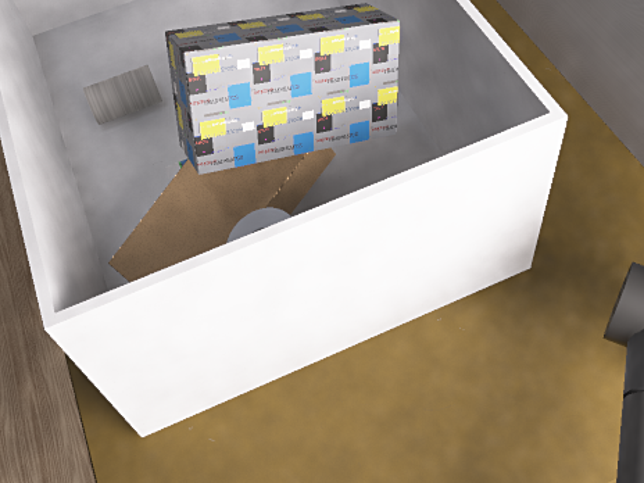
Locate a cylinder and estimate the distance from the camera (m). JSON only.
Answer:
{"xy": [122, 95], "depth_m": 0.873}

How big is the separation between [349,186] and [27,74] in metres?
0.369

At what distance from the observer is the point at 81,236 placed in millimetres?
746

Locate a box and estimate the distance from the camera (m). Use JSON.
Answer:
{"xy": [283, 85], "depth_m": 0.619}

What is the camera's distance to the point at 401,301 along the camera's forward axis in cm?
69.0

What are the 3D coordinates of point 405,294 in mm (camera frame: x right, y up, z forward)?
(75, -48, 682)

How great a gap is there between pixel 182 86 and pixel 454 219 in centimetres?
24.3

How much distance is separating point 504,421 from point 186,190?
13.97 inches

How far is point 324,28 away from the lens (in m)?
0.617

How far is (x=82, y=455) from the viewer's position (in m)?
1.328

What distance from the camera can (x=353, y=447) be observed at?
66.8cm

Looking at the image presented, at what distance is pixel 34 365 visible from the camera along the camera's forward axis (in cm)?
143.3

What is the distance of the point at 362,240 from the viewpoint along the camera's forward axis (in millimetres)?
582

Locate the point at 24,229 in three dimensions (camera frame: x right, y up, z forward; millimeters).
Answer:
(-217, 9, 555)

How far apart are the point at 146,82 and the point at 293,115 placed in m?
0.310

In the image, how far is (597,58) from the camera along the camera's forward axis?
897mm
